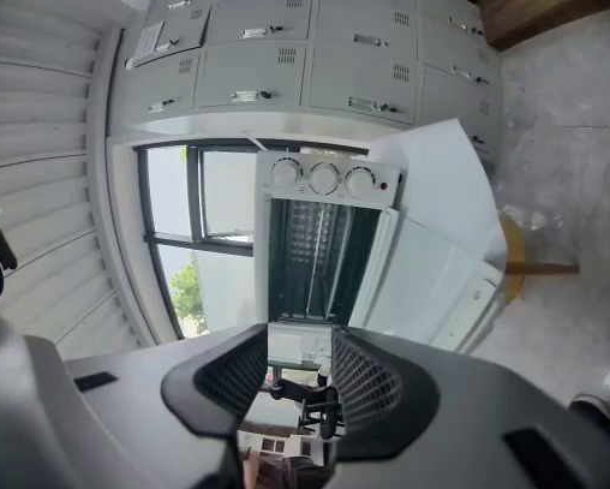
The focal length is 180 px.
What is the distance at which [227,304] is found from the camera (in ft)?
6.421

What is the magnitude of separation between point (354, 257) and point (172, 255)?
2.093 metres

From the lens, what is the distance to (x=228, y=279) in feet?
5.982

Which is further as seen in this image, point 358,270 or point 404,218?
point 358,270

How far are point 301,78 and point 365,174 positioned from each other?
1.864 feet

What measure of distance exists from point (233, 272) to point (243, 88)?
5.284 ft

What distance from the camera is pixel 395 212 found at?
0.302 metres

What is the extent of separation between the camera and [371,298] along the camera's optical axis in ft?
1.240

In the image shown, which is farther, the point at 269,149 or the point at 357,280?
the point at 269,149

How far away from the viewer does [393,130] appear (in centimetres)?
61.3

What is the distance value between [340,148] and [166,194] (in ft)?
5.518

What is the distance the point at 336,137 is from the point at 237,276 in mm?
1564

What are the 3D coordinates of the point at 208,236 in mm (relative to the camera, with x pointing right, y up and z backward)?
(-937, 78, -1627)

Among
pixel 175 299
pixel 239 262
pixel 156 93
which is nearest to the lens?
pixel 156 93

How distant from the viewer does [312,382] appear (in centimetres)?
251.1

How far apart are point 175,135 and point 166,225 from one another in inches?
39.51

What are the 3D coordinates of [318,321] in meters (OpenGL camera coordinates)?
(0.037, -0.204, -0.461)

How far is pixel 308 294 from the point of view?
0.450 meters

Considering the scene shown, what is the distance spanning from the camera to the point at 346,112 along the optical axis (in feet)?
1.885

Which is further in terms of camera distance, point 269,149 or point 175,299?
point 175,299

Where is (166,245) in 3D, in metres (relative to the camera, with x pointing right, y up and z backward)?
(-1.531, -0.022, -1.707)

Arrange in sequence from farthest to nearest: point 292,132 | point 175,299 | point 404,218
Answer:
1. point 175,299
2. point 292,132
3. point 404,218

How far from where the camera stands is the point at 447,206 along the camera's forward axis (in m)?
0.208
